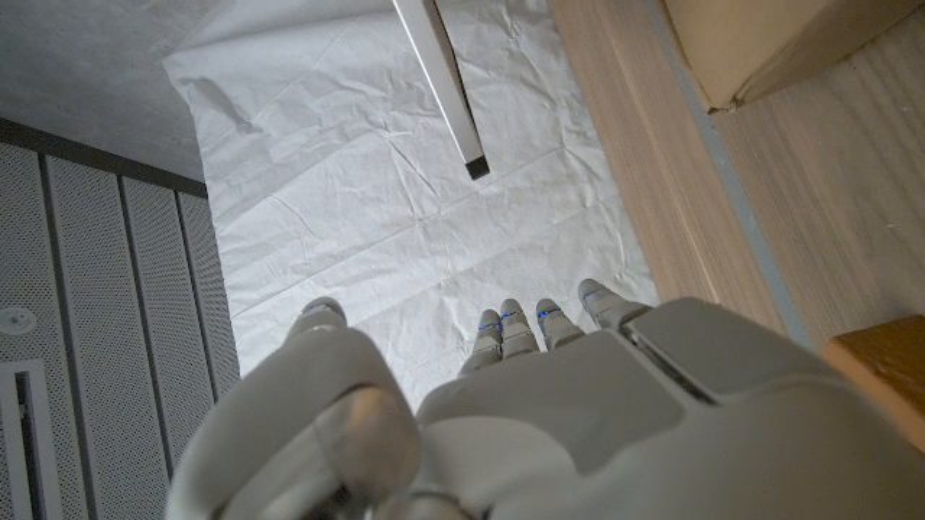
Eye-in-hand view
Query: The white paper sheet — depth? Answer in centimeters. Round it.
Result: I'd say 67 cm.
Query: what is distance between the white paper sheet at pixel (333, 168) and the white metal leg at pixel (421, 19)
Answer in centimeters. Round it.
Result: Looks like 60 cm.
